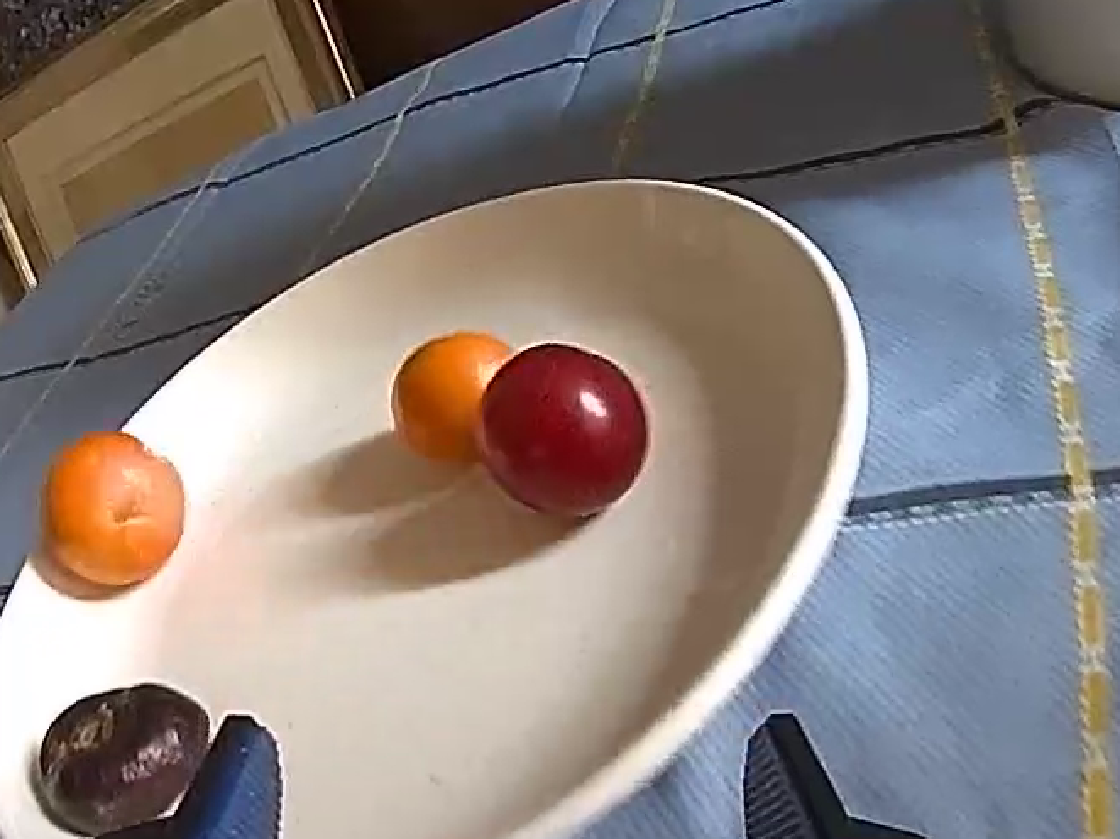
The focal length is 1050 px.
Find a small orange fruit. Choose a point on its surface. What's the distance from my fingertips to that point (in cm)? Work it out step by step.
Where the fingertips would meet: at (527, 761), depth ≈ 12.9 cm
Small orange fruit: at (447, 371), depth ≈ 27.7 cm
Forward = object depth − fingertip depth = 27.7 − 12.9 = 14.8 cm
Right of the fingertips ≈ -2.0 cm
Down from the fingertips ≈ -6.4 cm
Straight-line distance = √(forward² + right² + down²) = √(14.8² + (-2.0)² + (-6.4)²) = 16.2 cm
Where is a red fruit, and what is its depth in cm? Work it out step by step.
Location: (560, 416)
Edges: (481, 409), (646, 450)
Size in pixels = √((646 − 481)² + (450 − 409)²) = 170 px
Actual size ≈ 4.0 cm
Depth = focal length × actual size ÷ size in pixels = 1050 × 4.0 ÷ 170 = 24.7 cm
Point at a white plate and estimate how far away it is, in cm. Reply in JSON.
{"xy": [467, 677], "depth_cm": 23.7}
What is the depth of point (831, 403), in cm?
20.9
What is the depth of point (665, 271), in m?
0.30
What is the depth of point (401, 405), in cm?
28.4
